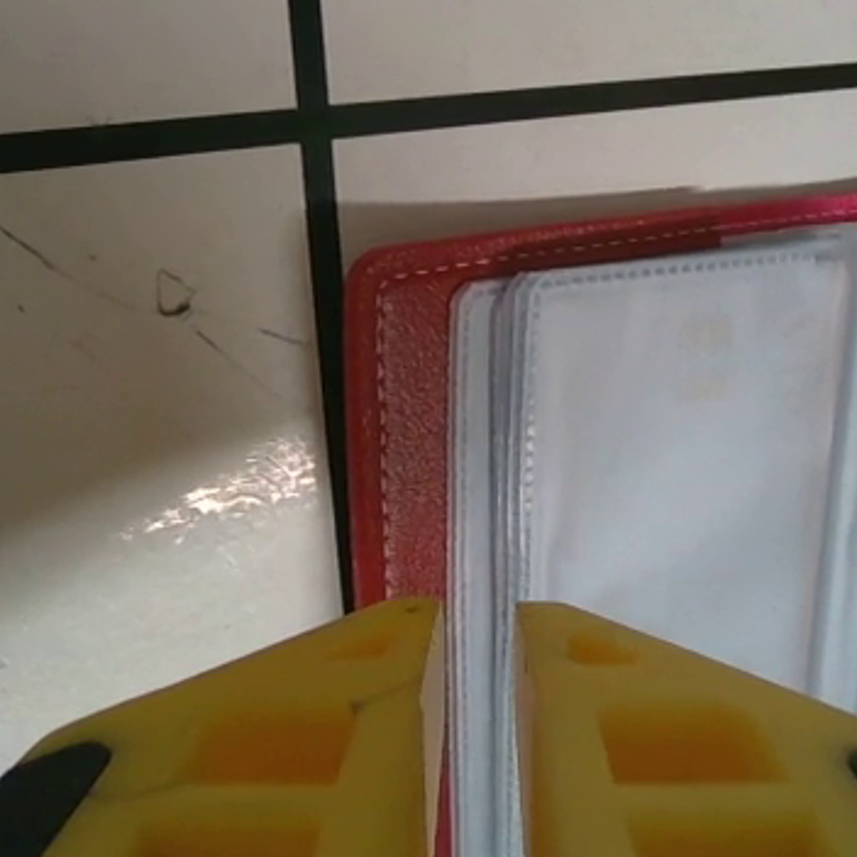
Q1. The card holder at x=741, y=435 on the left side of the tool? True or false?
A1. false

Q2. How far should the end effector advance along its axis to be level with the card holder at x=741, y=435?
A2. 1.9 in

